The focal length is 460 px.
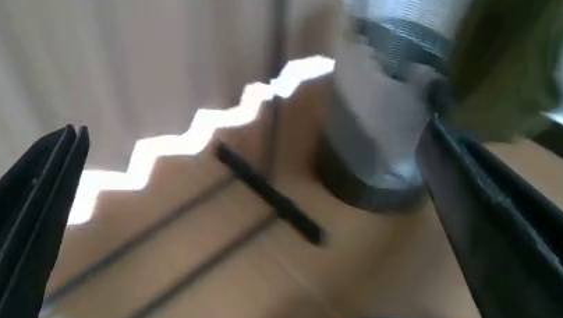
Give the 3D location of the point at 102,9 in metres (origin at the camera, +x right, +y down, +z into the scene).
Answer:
(-0.343, -0.288, 0.828)

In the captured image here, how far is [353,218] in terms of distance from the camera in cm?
117.6

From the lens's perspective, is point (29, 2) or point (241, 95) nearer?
point (29, 2)

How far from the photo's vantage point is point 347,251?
43.81 inches

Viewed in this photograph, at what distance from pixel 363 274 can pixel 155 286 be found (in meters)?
0.47

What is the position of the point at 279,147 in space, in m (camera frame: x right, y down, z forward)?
(-0.012, -0.035, 1.295)

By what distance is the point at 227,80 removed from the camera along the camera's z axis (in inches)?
47.70

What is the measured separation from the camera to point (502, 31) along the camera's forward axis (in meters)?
0.53

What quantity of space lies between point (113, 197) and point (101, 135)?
18.6 centimetres

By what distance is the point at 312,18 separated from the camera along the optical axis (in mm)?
1284

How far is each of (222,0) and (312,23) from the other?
0.34 meters

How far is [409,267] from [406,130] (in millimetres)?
437

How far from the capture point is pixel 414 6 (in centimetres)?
118.6

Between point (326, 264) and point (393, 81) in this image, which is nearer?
point (393, 81)

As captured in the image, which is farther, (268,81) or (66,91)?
(268,81)

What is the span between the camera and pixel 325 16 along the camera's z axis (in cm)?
131.8

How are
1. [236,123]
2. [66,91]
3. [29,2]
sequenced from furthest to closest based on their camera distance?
1. [236,123]
2. [66,91]
3. [29,2]

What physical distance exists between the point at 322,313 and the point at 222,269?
23.9 centimetres

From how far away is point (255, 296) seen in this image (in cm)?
100.6

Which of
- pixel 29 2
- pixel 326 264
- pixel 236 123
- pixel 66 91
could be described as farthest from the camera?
pixel 236 123

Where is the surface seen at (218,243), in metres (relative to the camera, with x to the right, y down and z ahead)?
(-0.155, 0.201, 1.078)

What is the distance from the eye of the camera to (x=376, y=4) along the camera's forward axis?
1.12 meters

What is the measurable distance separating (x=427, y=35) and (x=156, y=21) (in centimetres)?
69.1
